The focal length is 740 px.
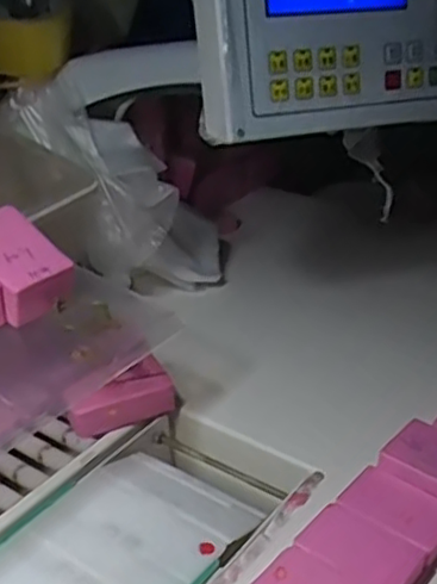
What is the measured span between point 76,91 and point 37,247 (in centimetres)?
22.4

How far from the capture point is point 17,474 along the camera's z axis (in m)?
0.515

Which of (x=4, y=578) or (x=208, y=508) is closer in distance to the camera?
(x=4, y=578)

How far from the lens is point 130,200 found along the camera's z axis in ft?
2.117

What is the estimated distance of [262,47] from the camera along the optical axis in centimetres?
49.0

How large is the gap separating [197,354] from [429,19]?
30.3cm

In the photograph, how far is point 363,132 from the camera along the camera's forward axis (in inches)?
22.61

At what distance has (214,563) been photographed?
43.2cm

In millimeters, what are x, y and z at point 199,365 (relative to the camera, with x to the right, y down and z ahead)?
(-16, 62, 613)

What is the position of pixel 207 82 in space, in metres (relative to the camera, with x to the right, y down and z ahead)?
(-0.007, -0.141, 0.524)

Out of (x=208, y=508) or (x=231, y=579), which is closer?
(x=231, y=579)

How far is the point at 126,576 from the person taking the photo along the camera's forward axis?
1.380 feet

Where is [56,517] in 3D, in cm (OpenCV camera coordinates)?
(-10.3, 14.4, 46.4)

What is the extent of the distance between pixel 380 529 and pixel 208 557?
0.105 meters

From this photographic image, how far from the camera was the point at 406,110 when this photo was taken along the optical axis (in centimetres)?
54.8

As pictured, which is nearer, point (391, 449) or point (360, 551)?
point (360, 551)

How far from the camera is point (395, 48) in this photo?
528 mm

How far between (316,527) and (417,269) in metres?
0.488

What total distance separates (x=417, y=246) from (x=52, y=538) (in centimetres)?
56.6

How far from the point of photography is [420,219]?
2.790ft

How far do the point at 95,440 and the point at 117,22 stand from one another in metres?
0.481
